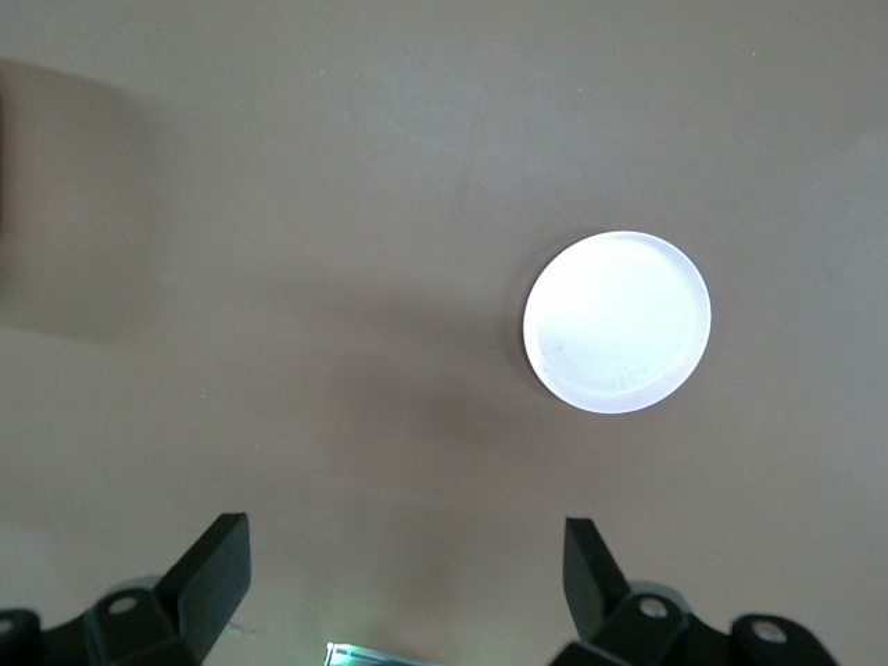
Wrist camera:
Q1. How far forward is the white plate at (618, 315), measured from the fingertips along where the gripper points? Reply in plain English.
A1. The white plate at (618, 315) is 15.2 inches ahead.

Q2. How much should the claw move across and up or down to aim at the white plate at (618, 315)? Reply in plain English.
A2. Translate 7.4 inches right and 1.4 inches up.

